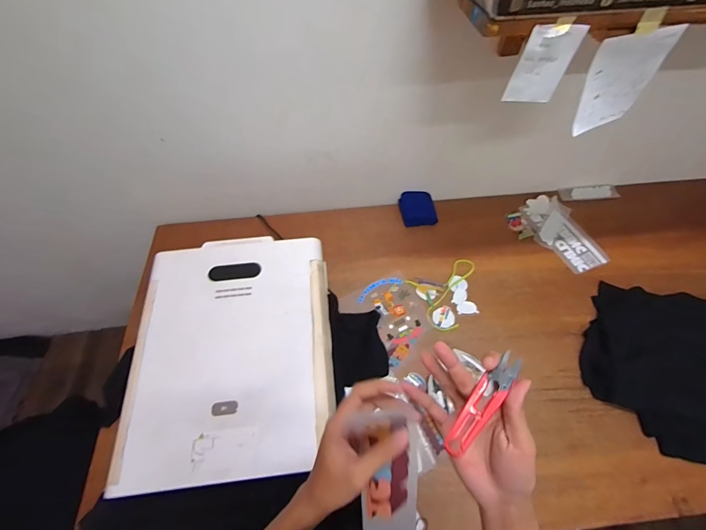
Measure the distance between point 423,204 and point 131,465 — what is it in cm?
97.3

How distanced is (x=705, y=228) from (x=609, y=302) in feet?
1.726

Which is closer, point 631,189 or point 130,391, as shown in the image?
point 130,391

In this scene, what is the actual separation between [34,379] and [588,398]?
2.186 meters

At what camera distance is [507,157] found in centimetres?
115.6

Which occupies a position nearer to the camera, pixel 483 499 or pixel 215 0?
pixel 483 499

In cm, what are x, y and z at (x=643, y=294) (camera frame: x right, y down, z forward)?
(80.4, 8.2, 94.5)

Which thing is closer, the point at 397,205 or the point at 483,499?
the point at 483,499

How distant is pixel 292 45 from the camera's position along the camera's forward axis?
80.5 cm

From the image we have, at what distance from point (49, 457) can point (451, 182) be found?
145.3 centimetres

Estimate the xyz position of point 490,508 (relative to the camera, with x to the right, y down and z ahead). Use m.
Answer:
(0.137, 0.242, 0.339)

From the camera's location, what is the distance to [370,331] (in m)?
0.894

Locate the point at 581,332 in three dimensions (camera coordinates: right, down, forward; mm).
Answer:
(606, 180, 903)

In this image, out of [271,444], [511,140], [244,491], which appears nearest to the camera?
[271,444]

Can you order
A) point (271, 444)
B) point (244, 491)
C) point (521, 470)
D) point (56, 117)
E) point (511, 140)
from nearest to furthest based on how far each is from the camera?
1. point (521, 470)
2. point (271, 444)
3. point (244, 491)
4. point (56, 117)
5. point (511, 140)

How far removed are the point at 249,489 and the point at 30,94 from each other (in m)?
1.014

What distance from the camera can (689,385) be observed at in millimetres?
785

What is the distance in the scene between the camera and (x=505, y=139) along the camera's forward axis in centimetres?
111.3

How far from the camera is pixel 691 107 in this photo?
49.77 inches

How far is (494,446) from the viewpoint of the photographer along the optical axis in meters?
0.336

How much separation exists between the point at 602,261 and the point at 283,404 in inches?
39.56

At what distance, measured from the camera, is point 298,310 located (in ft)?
2.483

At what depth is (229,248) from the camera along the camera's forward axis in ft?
2.777
